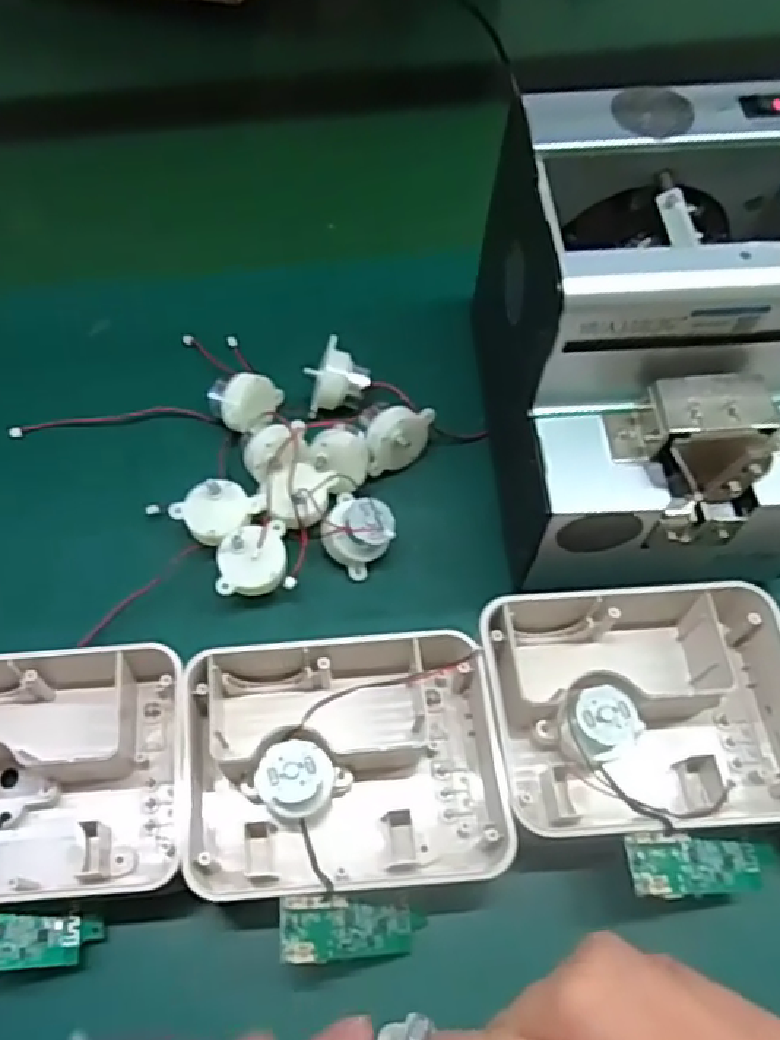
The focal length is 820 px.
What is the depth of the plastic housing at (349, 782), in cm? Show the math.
Edge pixels: (184, 778), (502, 780)
Actual size ≈ 13.4 cm
Size in the image = sqrt((502 - 184)^2 + (780 - 778)^2) = 318 px
Depth = focal length * actual size / size in the image = 820 * 13.4 / 318 = 34.6 cm
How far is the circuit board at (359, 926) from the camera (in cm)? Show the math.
Edge pixels: (279, 924), (422, 924)
Actual size ≈ 5.5 cm
Size in the image = 422 - 279 = 143 px
Depth = focal length * actual size / size in the image = 820 * 5.5 / 143 = 31.5 cm
